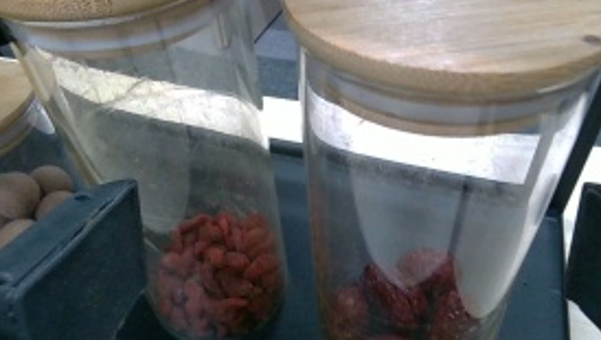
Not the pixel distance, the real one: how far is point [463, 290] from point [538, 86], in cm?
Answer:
7 centimeters
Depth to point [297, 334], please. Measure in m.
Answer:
0.21 meters
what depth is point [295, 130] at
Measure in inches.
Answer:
13 inches
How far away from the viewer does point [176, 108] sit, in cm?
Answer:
13 centimeters
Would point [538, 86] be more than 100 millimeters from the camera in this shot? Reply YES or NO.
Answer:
NO
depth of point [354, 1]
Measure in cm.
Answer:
9 centimeters
